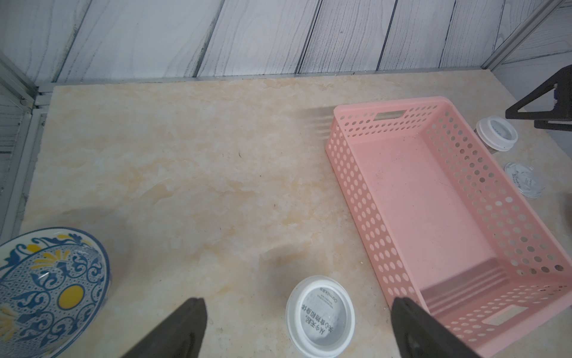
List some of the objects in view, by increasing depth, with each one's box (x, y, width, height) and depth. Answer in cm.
white round container: [286, 275, 69, 83]; 20.6 cm
pink plastic basket: [326, 97, 246, 259]; 35.0 cm
white round container: [476, 116, 42, 37]; 37.6 cm

